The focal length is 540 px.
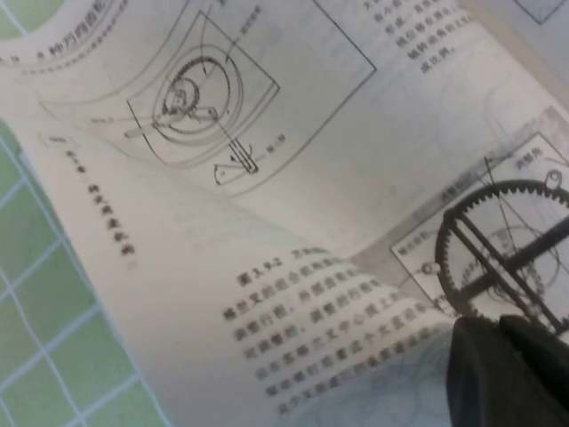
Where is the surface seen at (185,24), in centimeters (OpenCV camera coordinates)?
(-4.0, -8.1, 22.3)

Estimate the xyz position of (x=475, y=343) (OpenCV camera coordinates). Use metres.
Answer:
(0.035, 0.022, 0.097)

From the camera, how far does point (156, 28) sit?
0.754ft

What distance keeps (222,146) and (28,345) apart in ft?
0.546

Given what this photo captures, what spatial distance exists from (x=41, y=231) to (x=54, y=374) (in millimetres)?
75

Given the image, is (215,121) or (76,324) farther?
(76,324)

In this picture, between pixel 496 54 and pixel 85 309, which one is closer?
pixel 496 54

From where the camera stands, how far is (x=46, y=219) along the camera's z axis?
0.282 meters

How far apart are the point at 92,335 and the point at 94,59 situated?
0.135 meters

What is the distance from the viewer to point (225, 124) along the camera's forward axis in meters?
0.217

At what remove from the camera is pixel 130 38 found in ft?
0.780

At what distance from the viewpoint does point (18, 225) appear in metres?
0.291

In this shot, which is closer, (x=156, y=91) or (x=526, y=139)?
(x=526, y=139)

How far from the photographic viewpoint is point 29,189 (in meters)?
0.286

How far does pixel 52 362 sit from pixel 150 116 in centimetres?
14.5

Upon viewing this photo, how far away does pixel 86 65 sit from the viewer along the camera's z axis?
0.817 ft

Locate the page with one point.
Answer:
(268, 294)

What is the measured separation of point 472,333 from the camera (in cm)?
10.1
